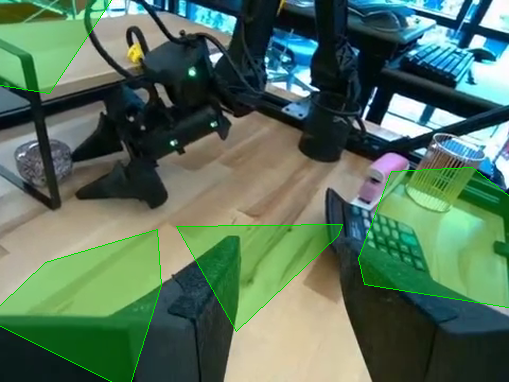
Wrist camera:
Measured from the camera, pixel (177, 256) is 15.6 inches away.
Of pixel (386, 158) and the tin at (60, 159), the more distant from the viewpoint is pixel (386, 158).
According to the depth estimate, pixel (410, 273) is 3.0 inches from the camera.
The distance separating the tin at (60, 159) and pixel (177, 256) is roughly 8.2 inches.
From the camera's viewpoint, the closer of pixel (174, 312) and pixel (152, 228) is pixel (174, 312).
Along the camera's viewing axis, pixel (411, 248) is 18.1 inches out.
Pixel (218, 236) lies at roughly 17.3 inches from the camera.
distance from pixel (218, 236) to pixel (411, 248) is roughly 10.1 inches
